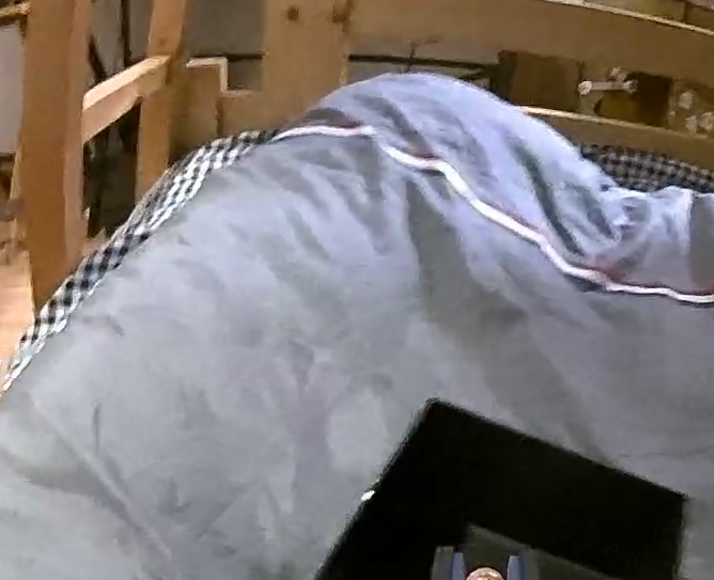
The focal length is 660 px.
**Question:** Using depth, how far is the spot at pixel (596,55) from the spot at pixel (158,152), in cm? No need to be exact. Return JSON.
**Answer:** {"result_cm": 52}

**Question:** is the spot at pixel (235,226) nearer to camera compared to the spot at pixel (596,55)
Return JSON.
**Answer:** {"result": true}

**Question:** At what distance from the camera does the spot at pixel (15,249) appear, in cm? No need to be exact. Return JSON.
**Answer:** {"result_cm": 173}

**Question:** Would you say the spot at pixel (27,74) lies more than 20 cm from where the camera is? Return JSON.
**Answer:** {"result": true}

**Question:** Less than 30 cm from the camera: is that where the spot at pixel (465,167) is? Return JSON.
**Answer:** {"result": false}

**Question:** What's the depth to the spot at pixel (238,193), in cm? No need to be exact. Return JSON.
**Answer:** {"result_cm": 40}

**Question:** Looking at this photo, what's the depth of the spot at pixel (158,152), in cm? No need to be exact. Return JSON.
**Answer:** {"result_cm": 76}

